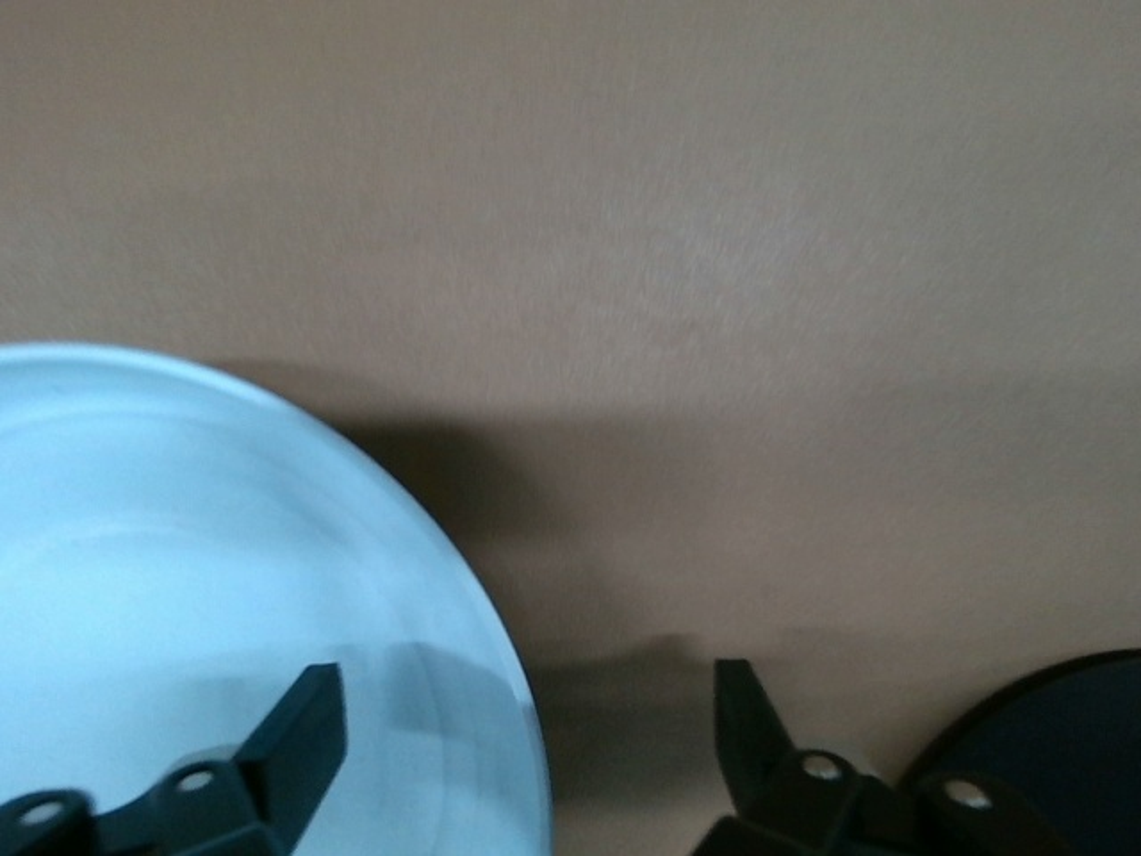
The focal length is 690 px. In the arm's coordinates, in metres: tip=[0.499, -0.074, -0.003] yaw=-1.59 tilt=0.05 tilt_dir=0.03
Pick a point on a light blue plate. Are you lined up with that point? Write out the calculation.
Light blue plate: pixel (204, 544)
Spot straight below the gripper: (529, 681)
Gap right in the picture ≈ -0.076 m
Gap up in the picture ≈ 0.035 m
Picture right, in the arm's axes = (cos(yaw), sin(yaw)) = (cos(-1.59), sin(-1.59)) = (-0.019, -1.000)
Picture up, in the arm's axes = (-sin(yaw), cos(yaw)) = (1.000, -0.019)
Move = gap right × picture right + gap up × picture up = -0.076 × (-0.019, -1.000) + 0.035 × (1.000, -0.019) = (0.036, 0.075) m
Target = tip + move = (0.499, -0.074) + (0.036, 0.075) = (0.535, 0.001) m
Distance to move = √(0.036² + 0.075²) = 0.083 m
Lined up (within 0.02 m)? 0.083 ≥ 0.02, so no
